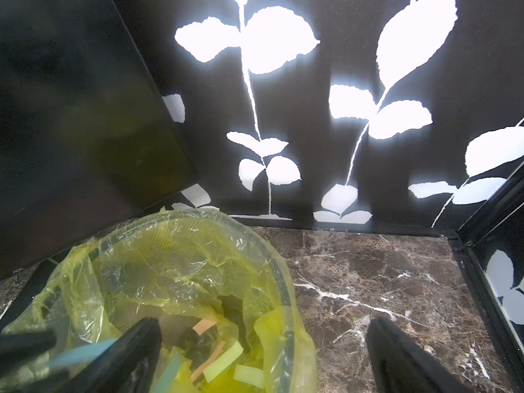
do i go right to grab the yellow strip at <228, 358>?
no
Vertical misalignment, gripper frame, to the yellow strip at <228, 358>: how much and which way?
I'd say 27.7 cm down.
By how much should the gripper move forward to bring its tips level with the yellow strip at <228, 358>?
The yellow strip at <228, 358> is 14.8 cm ahead.
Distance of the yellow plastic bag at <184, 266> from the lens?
31.1 cm.
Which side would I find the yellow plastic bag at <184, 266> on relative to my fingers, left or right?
Left, as far as I can tell.
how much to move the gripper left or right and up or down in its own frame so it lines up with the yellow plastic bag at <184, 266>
Go 11.0 cm left and 12.7 cm down.
